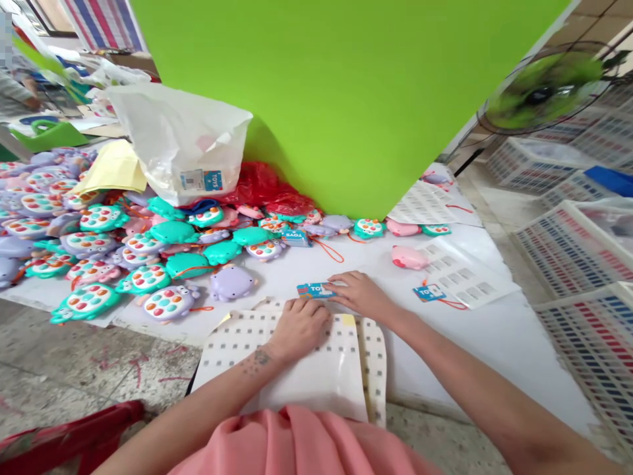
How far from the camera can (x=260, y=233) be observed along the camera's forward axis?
46.6 cm

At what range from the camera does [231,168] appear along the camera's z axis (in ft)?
1.497

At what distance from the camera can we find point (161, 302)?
34.4 cm

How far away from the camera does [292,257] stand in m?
0.497

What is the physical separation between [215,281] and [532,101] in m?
1.876

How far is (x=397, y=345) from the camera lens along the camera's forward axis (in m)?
0.392

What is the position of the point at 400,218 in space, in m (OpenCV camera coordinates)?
(0.232, -0.072, 0.617)

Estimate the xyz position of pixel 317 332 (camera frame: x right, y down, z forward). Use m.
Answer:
(-0.001, 0.205, 0.341)

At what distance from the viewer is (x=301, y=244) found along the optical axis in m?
0.506

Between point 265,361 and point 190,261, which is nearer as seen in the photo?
point 265,361

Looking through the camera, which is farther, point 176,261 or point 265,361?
point 176,261

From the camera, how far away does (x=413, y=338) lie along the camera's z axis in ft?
1.096

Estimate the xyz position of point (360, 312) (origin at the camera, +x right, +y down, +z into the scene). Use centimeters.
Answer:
(7.3, 17.3, 37.4)

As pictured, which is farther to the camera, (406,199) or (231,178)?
(406,199)

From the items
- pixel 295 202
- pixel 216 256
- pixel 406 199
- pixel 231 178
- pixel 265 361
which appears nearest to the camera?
pixel 265 361

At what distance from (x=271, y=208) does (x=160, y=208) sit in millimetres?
254

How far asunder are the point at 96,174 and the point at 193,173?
0.241 metres

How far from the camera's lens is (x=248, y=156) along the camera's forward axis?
18.70 inches

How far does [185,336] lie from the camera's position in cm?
33.6

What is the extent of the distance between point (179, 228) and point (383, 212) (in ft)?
1.703

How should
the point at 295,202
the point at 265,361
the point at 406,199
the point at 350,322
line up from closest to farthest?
the point at 265,361
the point at 350,322
the point at 295,202
the point at 406,199

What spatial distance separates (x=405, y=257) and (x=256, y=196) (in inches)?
16.37

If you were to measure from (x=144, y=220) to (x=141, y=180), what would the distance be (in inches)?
4.79
